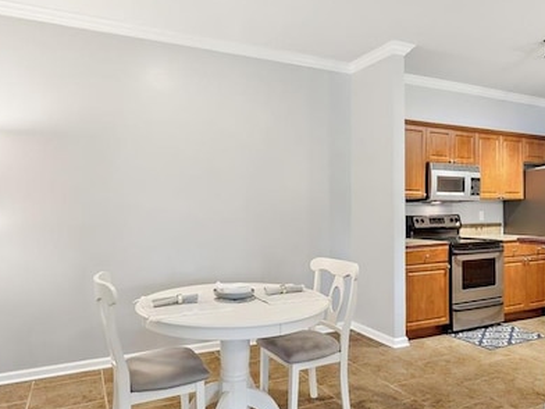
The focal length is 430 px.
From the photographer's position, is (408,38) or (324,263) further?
(408,38)

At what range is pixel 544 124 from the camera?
5.78 meters

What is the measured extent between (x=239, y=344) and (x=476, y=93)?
4.49 metres

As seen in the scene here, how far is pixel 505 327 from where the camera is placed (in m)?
4.42

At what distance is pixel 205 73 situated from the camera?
3.83 m

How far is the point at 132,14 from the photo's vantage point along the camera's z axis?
3332 millimetres

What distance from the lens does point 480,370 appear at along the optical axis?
3281mm

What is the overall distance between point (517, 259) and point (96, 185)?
4361mm

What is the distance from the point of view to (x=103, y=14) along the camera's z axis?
3.34m

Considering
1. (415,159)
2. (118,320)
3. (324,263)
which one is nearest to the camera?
(324,263)

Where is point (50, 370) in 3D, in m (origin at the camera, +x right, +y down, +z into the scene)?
(-1.67, 1.26, 3.30)

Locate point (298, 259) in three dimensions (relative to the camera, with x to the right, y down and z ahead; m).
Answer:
(0.26, 0.54, 4.16)

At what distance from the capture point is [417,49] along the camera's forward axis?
3.98 meters

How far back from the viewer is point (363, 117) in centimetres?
429

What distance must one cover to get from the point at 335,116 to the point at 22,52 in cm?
274

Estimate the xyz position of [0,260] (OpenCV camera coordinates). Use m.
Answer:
(-1.96, 0.41, 3.18)

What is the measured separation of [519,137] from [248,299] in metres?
4.31

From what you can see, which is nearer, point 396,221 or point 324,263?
point 324,263

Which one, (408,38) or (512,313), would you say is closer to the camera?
(408,38)

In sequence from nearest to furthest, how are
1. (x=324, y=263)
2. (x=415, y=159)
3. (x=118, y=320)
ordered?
1. (x=324, y=263)
2. (x=118, y=320)
3. (x=415, y=159)

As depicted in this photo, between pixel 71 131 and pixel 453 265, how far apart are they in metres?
3.66

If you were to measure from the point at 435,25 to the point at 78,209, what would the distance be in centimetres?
320

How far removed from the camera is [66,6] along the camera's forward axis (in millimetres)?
3221
